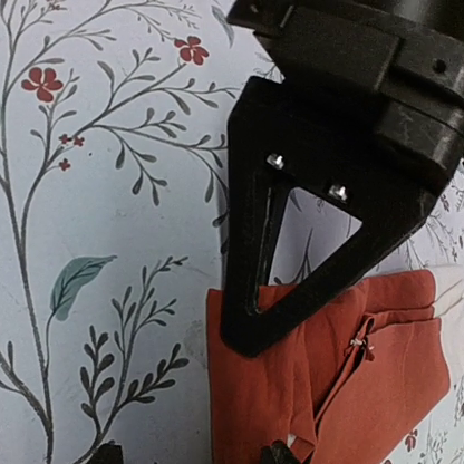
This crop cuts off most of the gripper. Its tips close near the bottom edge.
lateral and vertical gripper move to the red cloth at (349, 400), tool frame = Right: 67 mm; down: 26 mm.
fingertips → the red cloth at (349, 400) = 84 mm.
